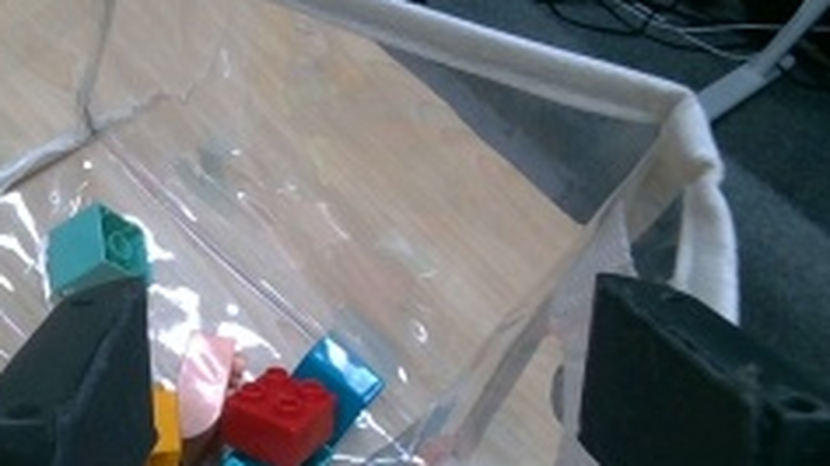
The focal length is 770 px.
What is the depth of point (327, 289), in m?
0.366
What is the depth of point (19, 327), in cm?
32.1
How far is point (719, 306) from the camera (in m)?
0.119
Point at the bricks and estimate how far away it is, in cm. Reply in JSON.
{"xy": [274, 418], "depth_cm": 27.7}
